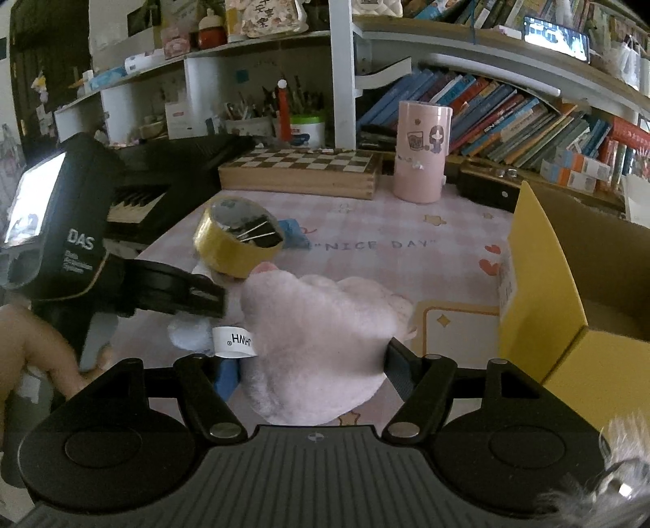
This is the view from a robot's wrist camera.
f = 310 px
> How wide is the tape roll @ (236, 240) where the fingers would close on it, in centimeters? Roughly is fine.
8 centimeters or so.
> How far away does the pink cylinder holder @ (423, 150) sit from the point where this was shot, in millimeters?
Its depth is about 412 millimeters.
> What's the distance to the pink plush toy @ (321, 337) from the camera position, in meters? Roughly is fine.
It's about 0.11 meters away.
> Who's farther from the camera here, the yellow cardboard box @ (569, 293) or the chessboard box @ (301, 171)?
Looks like the chessboard box.
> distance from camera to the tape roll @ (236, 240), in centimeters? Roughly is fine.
Approximately 28 centimeters.
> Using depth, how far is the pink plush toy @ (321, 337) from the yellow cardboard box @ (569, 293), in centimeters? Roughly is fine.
Somewhere around 13 centimeters.
